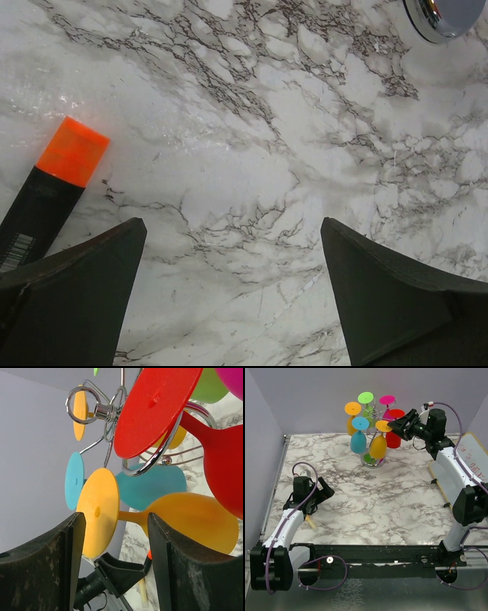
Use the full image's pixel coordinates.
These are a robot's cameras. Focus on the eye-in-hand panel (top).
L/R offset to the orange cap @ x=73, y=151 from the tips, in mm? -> 89 millimeters to the left
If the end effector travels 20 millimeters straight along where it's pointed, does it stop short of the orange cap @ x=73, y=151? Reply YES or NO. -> YES
